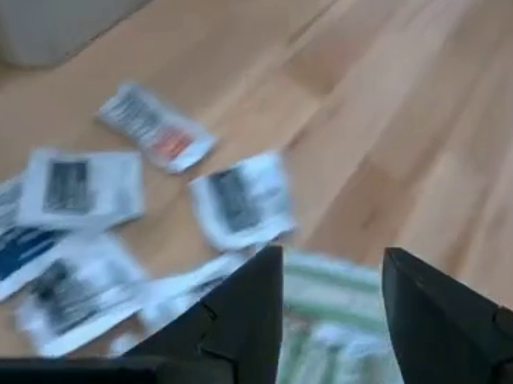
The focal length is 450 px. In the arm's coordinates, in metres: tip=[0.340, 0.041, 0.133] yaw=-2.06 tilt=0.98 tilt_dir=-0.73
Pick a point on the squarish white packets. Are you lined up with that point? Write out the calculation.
Squarish white packets: at (81, 189)
Spot straight below the gripper: (224, 379)
Gap right in the image ≈ -0.082 m
Gap up in the image ≈ 0.083 m
Image right, in the arm's axes = (cos(yaw), sin(yaw)) = (cos(-2.06), sin(-2.06)) = (-0.470, -0.883)
Image up, in the arm's axes = (-sin(yaw), cos(yaw)) = (0.883, -0.470)
Move = gap right × image right + gap up × image up = -0.082 × (-0.470, -0.883) + 0.083 × (0.883, -0.470) = (0.112, 0.033) m
Goal = tip + move = (0.340, 0.041) + (0.112, 0.033) = (0.452, 0.074) m
Length of the move = √(0.112² + 0.033²) = 0.117 m
Lined up (within 0.02 m)? 0.117 ≥ 0.02, so no
